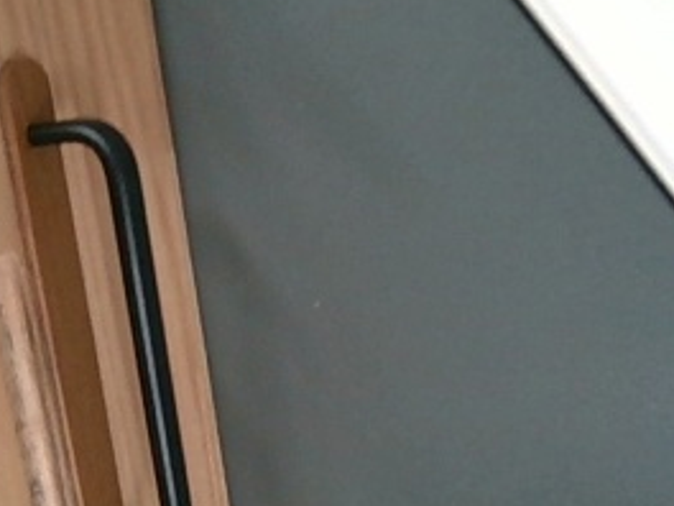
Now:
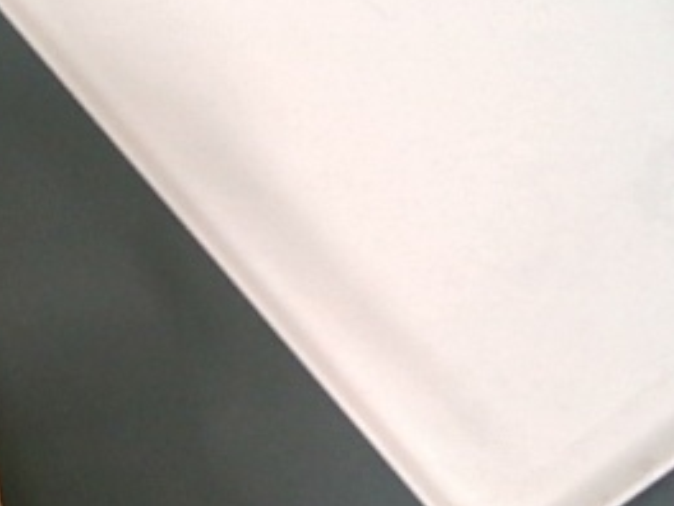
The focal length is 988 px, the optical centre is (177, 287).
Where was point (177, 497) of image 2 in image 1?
[520, 331]
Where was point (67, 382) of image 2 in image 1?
[413, 216]
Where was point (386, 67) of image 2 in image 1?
out of view
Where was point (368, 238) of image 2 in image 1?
out of view
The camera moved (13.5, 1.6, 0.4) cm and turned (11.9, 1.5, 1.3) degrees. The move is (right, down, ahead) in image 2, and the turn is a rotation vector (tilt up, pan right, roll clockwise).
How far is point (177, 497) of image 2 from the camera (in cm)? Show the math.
Match in image 1: (520, 331)
Lens distortion: small
Corrected for the turn = (520, 331) rotated by (-11.9, -1.5, -1.3) degrees = (504, 532)
Parallax in x = 504 − 177 = 327 px
Pixels from centre = 504 − 177 = 327 px
Depth = (focal length × move right − pixels from centre × move ahead) ÷ parallax = (988 × 13.5 − 327 × 0.4) ÷ 327 = (13338 − 130.8) ÷ 327 = 13207.2 ÷ 327 = 40.4 cm
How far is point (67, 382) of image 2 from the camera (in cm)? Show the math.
Match in image 1: (413, 216)
Lens distortion: small
Corrected for the turn = (413, 216) rotated by (-11.9, -1.5, -1.3) degrees = (388, 417)
Parallax in x = 388 − 67 = 321 px
Pixels from centre = 388 − 177 = 211 px
Depth = (focal length × move right − pixels from centre × move ahead) ÷ parallax = (988 × 13.5 − 211 × 0.4) ÷ 321 = (13338 − 84.4) ÷ 321 = 13253.6 ÷ 321 = 41.3 cm
